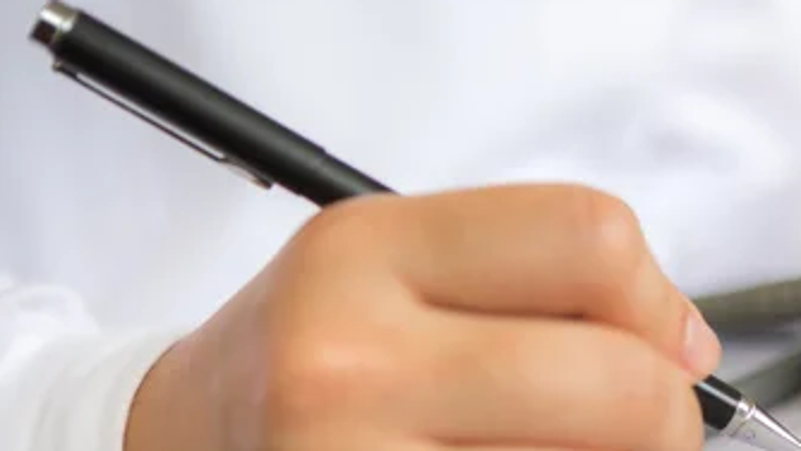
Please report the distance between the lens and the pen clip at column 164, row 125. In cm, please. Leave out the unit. 32.4
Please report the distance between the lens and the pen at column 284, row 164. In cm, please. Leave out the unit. 31.6
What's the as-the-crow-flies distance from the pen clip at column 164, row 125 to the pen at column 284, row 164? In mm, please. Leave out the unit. 23
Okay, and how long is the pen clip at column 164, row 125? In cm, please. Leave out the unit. 4.0
